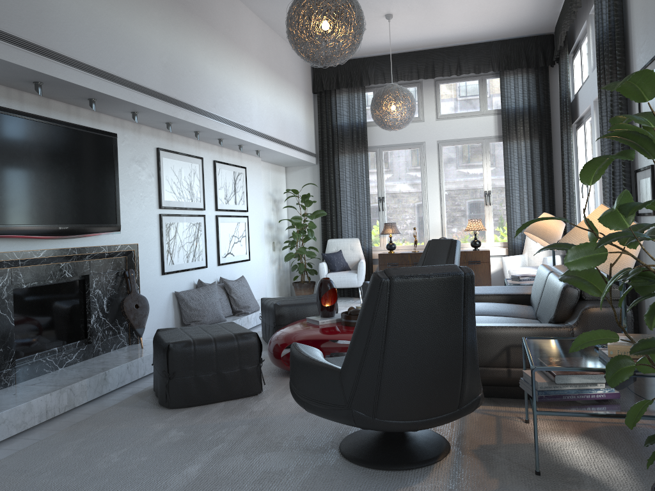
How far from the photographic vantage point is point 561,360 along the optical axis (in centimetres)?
224

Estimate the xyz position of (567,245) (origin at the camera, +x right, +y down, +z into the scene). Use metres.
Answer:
(0.75, 0.07, 1.77)

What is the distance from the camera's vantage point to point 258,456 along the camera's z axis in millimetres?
2425

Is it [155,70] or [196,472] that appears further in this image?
[155,70]

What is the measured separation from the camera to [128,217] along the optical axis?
4411 mm

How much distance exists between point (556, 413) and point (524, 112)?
5.77 meters

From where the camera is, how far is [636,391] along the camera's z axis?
234 cm

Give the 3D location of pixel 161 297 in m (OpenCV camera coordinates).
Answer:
(-1.41, 0.63, 4.81)

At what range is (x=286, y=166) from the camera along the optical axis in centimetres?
817

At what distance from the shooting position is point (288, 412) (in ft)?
9.83

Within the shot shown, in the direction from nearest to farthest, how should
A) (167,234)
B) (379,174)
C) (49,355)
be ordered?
(49,355), (167,234), (379,174)

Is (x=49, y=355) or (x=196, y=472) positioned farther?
(x=49, y=355)

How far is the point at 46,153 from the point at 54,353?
1.27 meters

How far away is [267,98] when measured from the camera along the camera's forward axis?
6.34 meters

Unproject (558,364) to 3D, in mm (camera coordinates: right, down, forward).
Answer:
(891, 545, 2183)

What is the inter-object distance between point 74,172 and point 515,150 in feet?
17.9

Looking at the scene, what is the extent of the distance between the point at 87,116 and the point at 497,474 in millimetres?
3440

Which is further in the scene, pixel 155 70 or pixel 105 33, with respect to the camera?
pixel 155 70

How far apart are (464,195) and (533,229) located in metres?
2.78

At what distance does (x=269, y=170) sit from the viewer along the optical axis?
7.64m

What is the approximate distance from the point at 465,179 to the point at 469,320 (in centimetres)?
575

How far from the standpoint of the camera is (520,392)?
9.94 ft

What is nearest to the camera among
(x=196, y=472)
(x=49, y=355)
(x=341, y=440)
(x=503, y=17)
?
(x=196, y=472)
